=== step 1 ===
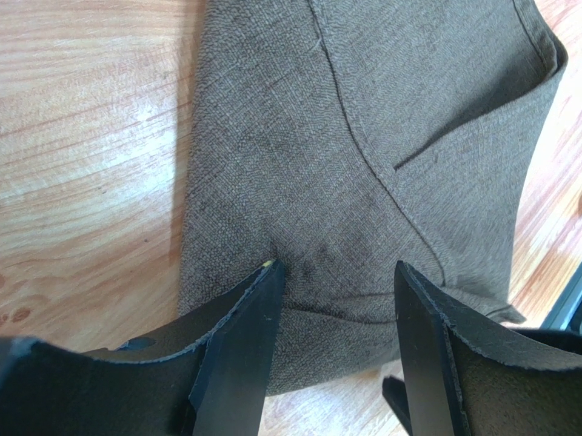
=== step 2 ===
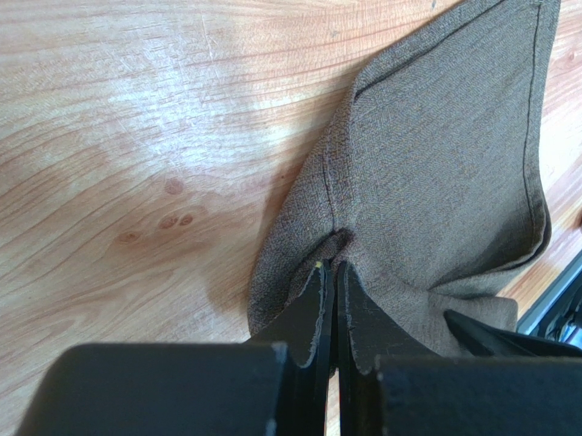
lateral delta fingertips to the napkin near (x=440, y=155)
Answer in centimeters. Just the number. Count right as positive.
5.2
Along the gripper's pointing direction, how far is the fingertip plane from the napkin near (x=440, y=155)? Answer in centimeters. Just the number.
7.3
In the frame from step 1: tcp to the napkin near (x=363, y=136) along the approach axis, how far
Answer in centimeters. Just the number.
5.9
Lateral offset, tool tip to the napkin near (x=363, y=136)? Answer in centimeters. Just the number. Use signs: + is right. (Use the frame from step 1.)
1.2
